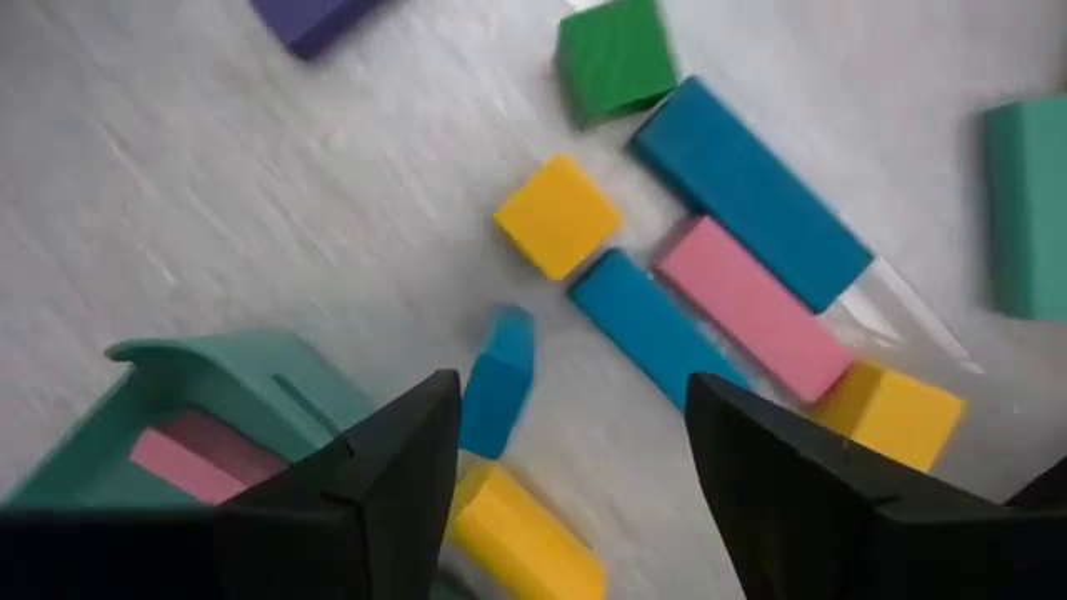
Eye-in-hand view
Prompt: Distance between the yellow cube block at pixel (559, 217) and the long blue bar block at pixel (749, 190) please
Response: around 2.7 inches

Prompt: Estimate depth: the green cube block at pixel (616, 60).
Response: around 6.4 inches

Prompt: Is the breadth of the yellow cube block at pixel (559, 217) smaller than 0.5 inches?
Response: nope

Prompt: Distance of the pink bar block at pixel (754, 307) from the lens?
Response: around 7.4 inches

